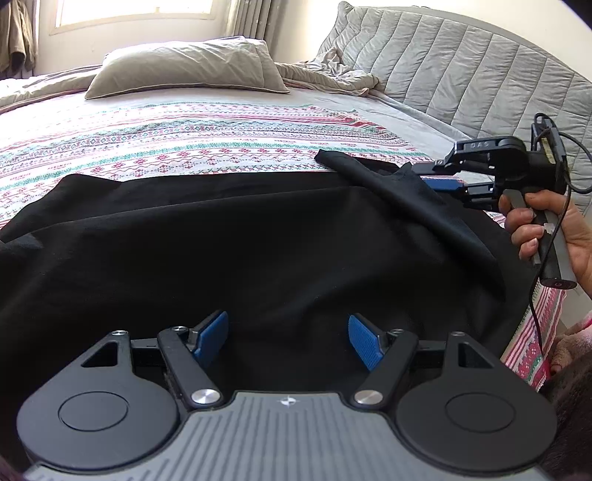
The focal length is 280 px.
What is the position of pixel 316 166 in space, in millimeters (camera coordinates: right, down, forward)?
(37, -122, 368)

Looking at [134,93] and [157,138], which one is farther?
[134,93]

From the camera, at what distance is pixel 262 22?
1.79 m

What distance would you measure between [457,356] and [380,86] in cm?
149.7

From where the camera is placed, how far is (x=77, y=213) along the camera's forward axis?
0.595 ft

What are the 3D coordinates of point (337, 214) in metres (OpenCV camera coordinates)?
(0.043, -0.037, 0.244)

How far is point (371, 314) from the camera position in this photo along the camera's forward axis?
6.79 inches

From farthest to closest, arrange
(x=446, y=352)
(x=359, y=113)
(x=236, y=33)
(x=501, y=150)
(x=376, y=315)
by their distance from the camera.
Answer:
(x=236, y=33) → (x=359, y=113) → (x=501, y=150) → (x=376, y=315) → (x=446, y=352)

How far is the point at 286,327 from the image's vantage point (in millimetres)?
158

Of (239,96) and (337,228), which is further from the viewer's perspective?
(239,96)

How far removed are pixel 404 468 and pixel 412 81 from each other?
1.44m

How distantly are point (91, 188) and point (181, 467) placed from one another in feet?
0.86

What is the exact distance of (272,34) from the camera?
1936 millimetres

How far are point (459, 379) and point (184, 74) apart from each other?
90.8cm

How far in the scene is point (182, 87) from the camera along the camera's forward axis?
678 millimetres

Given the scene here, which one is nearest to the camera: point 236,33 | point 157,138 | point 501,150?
point 501,150

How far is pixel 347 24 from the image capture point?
1.27 metres

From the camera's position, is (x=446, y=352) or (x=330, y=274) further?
(x=330, y=274)

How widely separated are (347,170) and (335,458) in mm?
321

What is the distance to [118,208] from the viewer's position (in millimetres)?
200

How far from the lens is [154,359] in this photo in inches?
3.33

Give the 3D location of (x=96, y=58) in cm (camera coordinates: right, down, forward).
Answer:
(-151.4, -153.1, 130.8)
